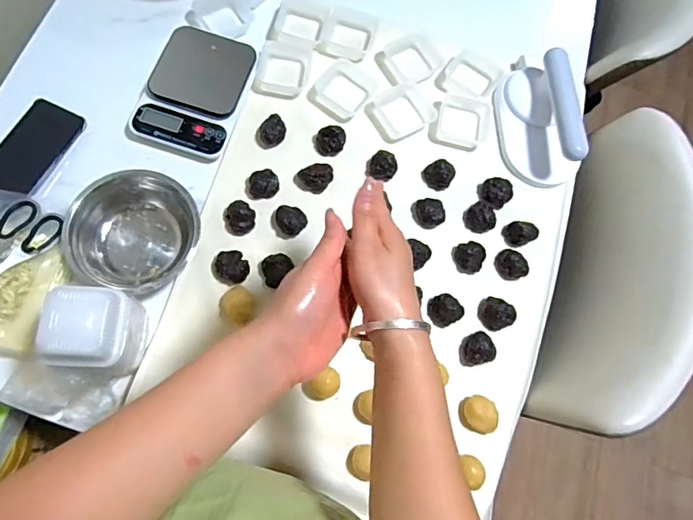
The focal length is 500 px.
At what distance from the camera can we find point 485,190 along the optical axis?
686 millimetres

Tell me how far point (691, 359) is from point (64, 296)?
2.199 ft

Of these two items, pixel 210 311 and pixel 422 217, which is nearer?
pixel 210 311

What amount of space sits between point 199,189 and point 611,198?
0.580 meters

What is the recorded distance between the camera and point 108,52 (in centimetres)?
65.5

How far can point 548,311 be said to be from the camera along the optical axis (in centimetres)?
67.9

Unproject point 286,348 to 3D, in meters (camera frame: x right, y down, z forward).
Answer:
(-0.042, 0.060, 0.338)

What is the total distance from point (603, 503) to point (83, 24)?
1.527 meters

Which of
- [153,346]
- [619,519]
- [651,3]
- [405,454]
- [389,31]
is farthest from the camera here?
[619,519]

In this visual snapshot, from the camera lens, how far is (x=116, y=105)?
2.109 ft

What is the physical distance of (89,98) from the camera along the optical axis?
640 mm

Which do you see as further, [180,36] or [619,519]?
[619,519]

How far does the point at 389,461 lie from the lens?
0.359 meters

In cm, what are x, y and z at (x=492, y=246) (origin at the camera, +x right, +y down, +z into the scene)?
(19.2, -2.0, 67.7)

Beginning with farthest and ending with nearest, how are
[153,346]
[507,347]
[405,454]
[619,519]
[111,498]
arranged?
1. [619,519]
2. [507,347]
3. [153,346]
4. [405,454]
5. [111,498]

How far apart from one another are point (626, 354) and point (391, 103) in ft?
1.453

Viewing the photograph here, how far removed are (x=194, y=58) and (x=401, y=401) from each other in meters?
0.531

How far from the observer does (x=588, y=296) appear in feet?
2.361

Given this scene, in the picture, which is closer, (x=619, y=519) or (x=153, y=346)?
(x=153, y=346)

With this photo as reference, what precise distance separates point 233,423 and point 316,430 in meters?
0.260

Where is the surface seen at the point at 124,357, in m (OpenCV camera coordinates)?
(-0.217, 0.095, 0.474)

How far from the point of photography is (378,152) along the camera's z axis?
2.215 ft

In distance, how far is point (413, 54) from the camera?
733mm
